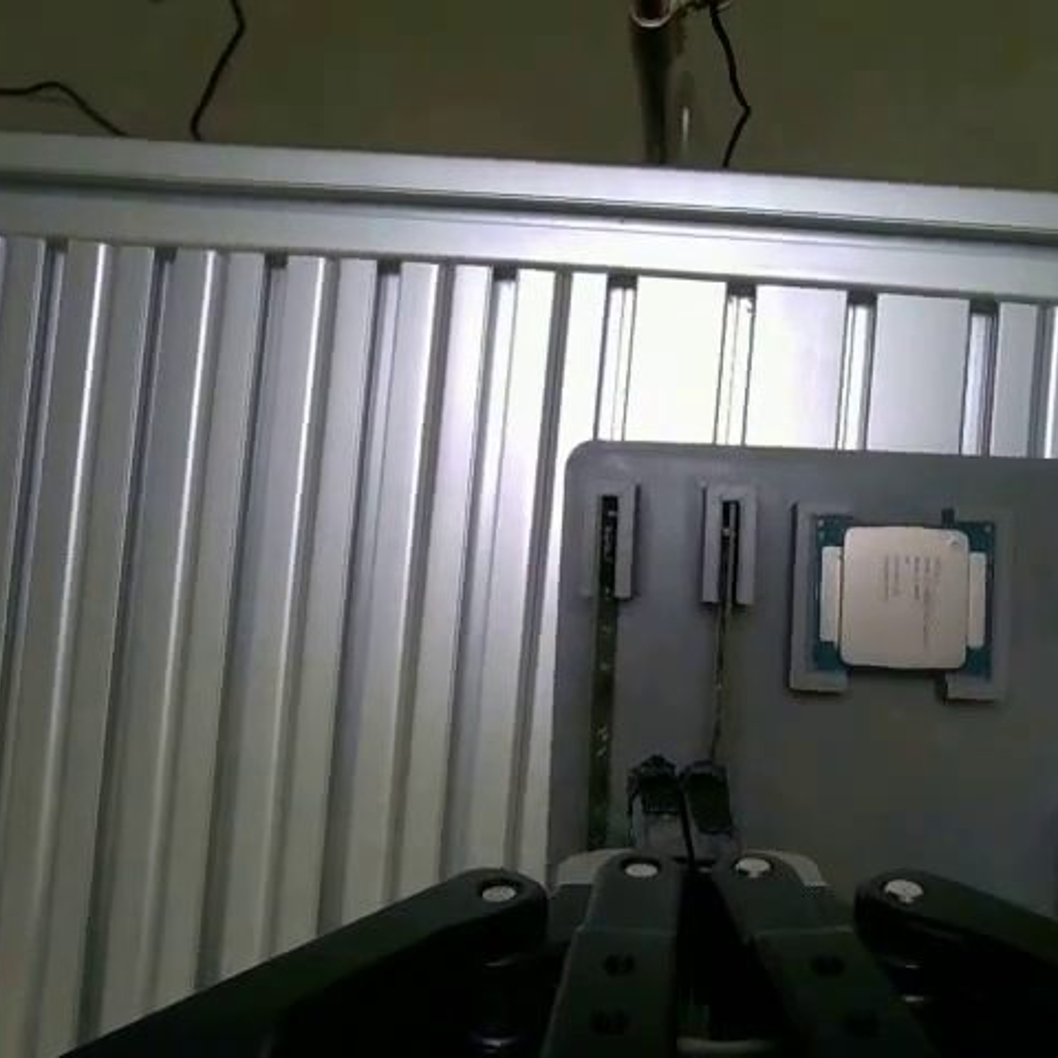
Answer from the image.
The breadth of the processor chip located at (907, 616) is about 3.7 centimetres.
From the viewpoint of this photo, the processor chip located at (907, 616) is 25.5 centimetres away.
